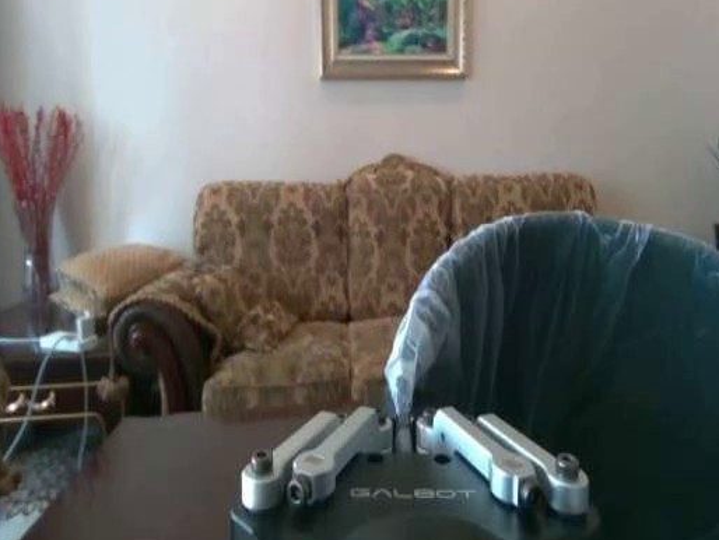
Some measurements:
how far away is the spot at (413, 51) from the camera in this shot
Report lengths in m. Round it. 2.5 m
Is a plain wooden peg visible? No
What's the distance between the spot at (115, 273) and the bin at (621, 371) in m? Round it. 2.2 m
